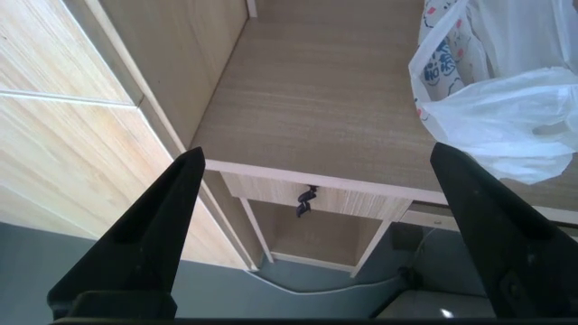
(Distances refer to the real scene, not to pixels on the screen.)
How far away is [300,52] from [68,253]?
3.866 feet

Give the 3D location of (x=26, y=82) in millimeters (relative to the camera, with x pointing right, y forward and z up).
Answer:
(-263, 292, 89)

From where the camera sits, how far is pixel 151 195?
0.10 metres

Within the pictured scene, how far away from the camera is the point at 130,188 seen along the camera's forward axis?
0.49 metres

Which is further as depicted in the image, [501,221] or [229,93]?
[229,93]

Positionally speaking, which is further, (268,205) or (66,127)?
(268,205)

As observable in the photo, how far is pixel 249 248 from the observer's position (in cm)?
83.1

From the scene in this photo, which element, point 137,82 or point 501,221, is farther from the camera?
point 137,82

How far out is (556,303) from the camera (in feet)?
0.22

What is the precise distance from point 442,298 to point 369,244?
1.533ft

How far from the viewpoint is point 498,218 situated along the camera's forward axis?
0.286ft

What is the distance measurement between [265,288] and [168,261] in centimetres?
95.9

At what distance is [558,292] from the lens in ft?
0.22

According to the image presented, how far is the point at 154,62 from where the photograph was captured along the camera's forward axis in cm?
30.3

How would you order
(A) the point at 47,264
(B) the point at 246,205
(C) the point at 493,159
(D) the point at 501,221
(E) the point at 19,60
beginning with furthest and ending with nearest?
(A) the point at 47,264 → (B) the point at 246,205 → (C) the point at 493,159 → (E) the point at 19,60 → (D) the point at 501,221

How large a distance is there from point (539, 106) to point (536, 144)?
6.3cm

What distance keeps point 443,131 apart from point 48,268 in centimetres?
137.0

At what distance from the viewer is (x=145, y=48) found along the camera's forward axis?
286 mm

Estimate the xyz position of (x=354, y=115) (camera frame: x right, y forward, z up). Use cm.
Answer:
(9.7, 42.7, 8.0)

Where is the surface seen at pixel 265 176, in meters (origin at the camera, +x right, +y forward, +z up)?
(-0.031, 0.398, -0.008)

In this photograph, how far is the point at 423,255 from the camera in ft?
3.29

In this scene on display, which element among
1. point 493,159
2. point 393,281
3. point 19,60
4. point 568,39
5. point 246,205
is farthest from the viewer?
point 393,281

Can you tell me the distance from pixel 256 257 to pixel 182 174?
2.846 feet
